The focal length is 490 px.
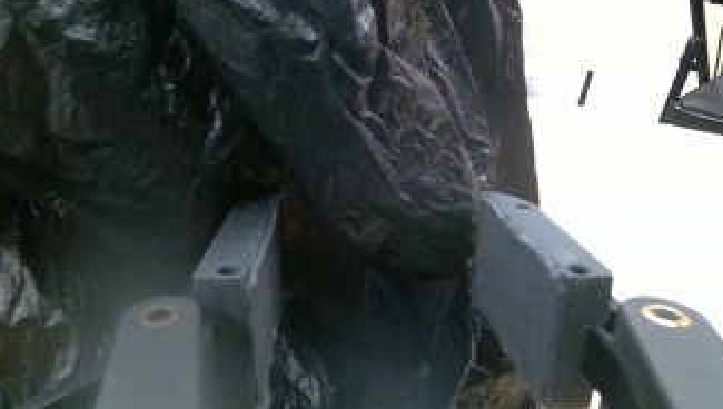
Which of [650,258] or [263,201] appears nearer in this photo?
[263,201]

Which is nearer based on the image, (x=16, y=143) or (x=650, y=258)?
(x=16, y=143)

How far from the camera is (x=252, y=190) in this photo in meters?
0.099

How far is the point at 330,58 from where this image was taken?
0.268 feet

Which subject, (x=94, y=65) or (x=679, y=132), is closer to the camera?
(x=94, y=65)

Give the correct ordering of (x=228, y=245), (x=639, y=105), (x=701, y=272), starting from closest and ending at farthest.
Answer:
(x=228, y=245) < (x=701, y=272) < (x=639, y=105)

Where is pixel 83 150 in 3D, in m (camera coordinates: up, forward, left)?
(0.010, 0.085, 0.051)

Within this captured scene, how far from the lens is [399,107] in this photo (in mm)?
90

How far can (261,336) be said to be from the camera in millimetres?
78

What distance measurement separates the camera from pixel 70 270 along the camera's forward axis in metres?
0.099

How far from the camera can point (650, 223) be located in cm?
37.5

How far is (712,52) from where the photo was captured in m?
1.052

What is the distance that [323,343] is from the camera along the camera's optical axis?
117 mm

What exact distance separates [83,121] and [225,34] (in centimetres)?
3.0

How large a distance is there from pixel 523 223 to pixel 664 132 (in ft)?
1.558

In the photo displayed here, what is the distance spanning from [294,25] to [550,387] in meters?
0.071

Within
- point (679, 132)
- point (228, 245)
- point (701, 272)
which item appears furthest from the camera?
point (679, 132)

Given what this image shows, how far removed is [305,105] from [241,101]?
1.2 cm

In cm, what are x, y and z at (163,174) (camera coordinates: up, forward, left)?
(0.6, 9.1, 3.8)

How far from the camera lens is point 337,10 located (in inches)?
3.12

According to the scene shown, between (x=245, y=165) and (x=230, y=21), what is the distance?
1.16 inches

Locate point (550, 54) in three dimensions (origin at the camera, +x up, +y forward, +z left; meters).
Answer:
(0.528, 1.720, -0.660)

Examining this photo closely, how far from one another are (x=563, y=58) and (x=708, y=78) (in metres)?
0.690
